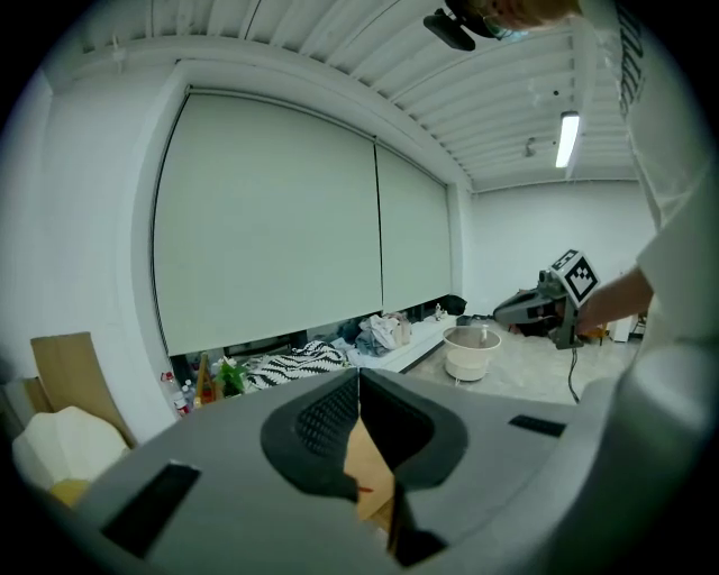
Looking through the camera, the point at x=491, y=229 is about 287.2 cm away.
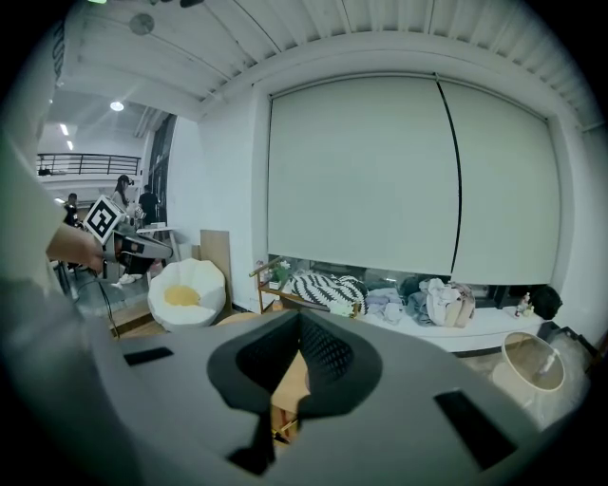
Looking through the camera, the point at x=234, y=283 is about 157.7 cm away.
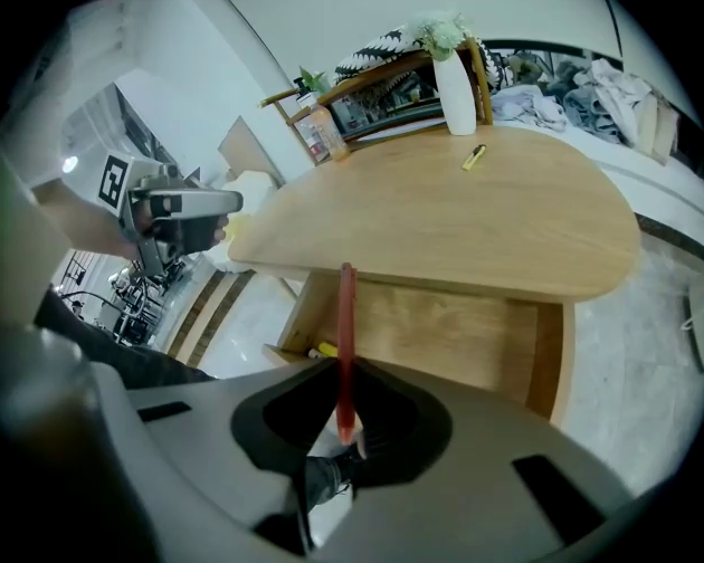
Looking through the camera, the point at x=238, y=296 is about 125.3 cm away.
